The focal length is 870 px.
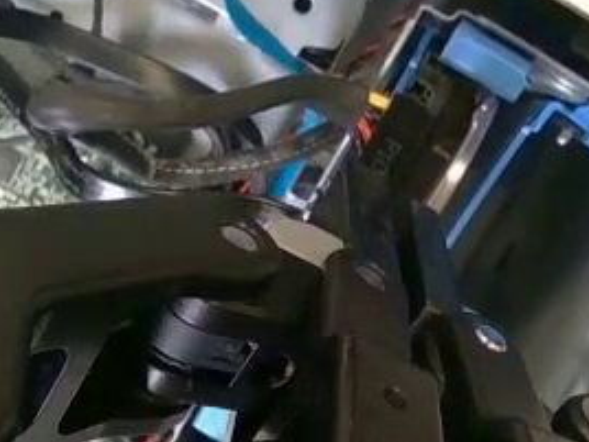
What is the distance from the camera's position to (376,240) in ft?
0.46

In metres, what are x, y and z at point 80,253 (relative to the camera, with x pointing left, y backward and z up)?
(0.023, -0.097, -0.004)

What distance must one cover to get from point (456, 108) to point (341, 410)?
0.09 meters

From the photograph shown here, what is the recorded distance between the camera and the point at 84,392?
0.356ft

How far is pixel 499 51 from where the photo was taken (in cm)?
16.0

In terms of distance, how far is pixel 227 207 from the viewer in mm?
123

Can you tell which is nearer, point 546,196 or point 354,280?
point 354,280

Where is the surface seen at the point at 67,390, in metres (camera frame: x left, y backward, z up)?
(0.026, -0.101, -0.020)

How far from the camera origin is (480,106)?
169 mm

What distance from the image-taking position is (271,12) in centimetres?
22.2

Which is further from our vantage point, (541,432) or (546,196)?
(546,196)

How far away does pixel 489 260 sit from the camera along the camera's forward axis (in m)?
0.31

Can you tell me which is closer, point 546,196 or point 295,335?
point 295,335

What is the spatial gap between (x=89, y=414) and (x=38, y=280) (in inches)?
1.04

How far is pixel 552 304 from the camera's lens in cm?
23.0

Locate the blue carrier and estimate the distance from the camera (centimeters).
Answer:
[550, 104], 17.8 centimeters

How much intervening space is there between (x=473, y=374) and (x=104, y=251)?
5.1 centimetres

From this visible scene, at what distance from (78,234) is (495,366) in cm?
6.0
